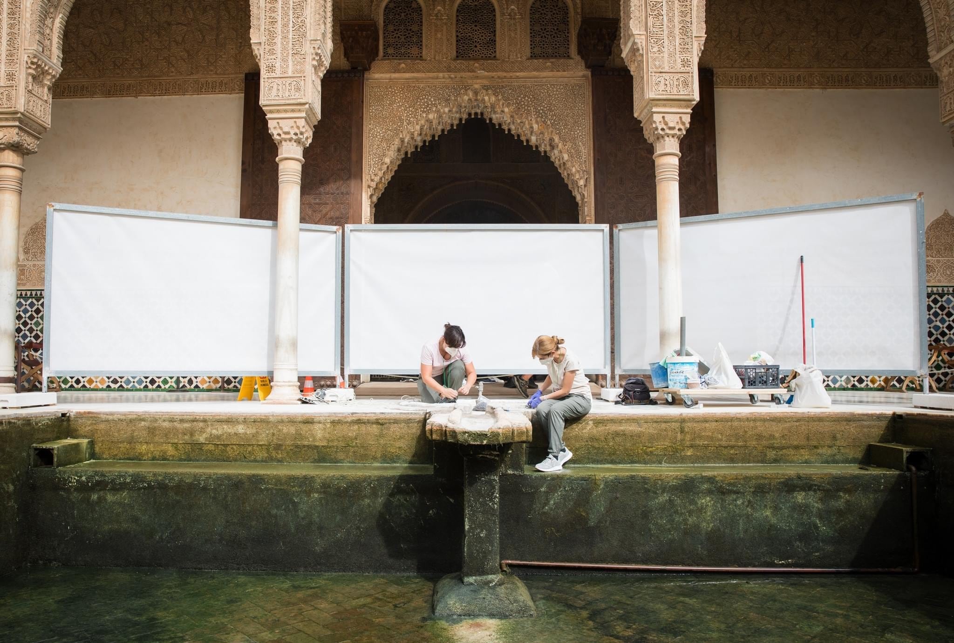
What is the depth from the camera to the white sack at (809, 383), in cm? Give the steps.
Opposite edges: (811, 365), (811, 408)
Real size across the view ≈ 29.4 cm
Apparent size = 408 − 365 = 43 px
Focal length ≈ 670 px
Depth = focal length × real size ÷ apparent size = 670 × 29.4 ÷ 43 = 458.1 cm
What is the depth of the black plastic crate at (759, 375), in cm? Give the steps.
Opposite edges: (733, 368), (779, 368)
Real size across the view ≈ 34.4 cm
Apparent size = 779 − 733 = 46 px
Depth = focal length × real size ÷ apparent size = 670 × 34.4 ÷ 46 = 501.0 cm
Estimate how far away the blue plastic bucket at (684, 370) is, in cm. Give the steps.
Opposite edges: (667, 372), (698, 373)
Real size across the view ≈ 23.2 cm
Apparent size = √((698 − 667)² + (373 − 372)²) = 31 px
Depth = focal length × real size ÷ apparent size = 670 × 23.2 ÷ 31 = 501.4 cm
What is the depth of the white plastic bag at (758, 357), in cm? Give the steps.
Opposite edges: (745, 362), (775, 363)
Real size across the view ≈ 22.5 cm
Apparent size = √((775 − 745)² + (363 − 362)²) = 30 px
Depth = focal length × real size ÷ apparent size = 670 × 22.5 ÷ 30 = 502.5 cm
